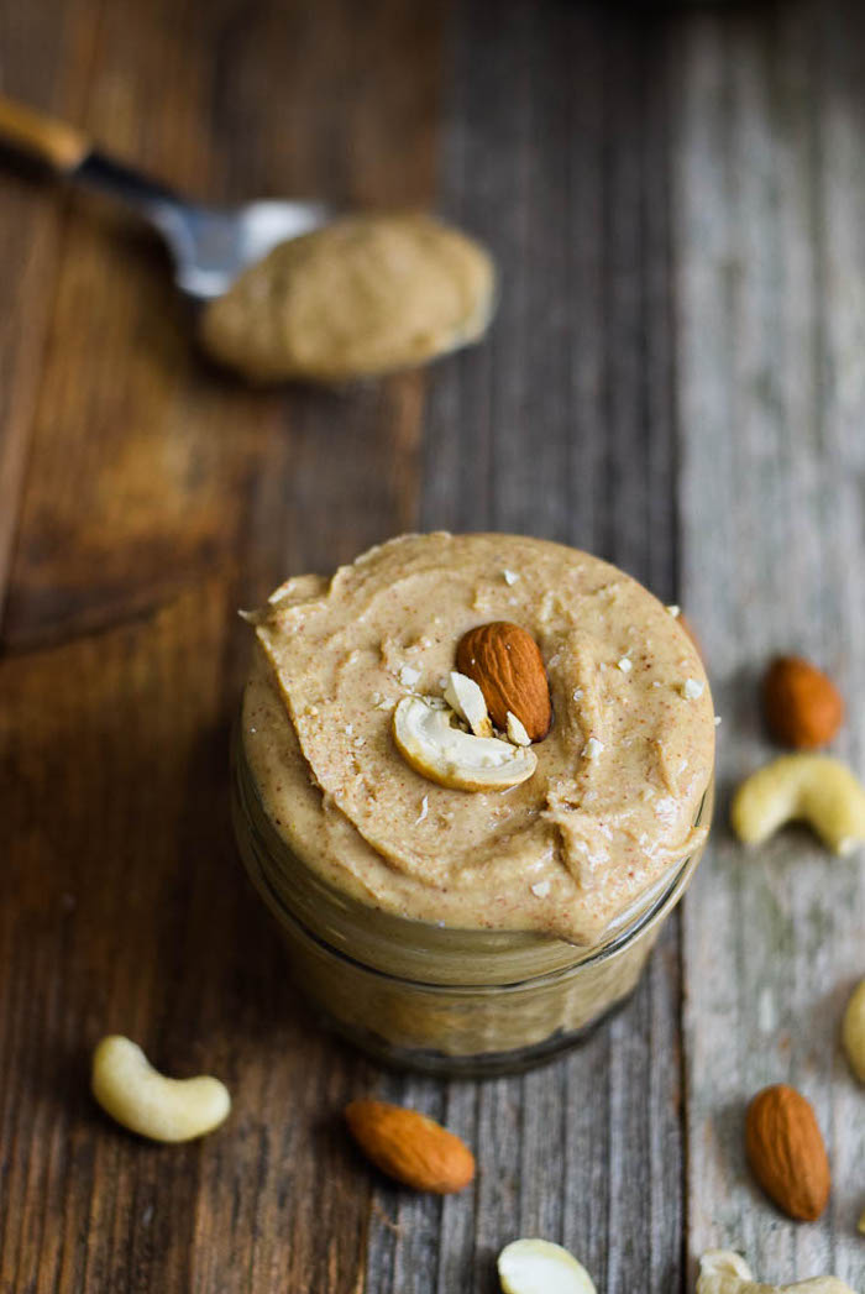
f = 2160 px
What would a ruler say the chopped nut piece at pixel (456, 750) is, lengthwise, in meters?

0.021

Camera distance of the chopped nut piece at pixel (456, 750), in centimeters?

31.4

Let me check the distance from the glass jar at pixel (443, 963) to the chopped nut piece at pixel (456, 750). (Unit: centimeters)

3.1

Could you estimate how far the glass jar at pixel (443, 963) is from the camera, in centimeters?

31.4

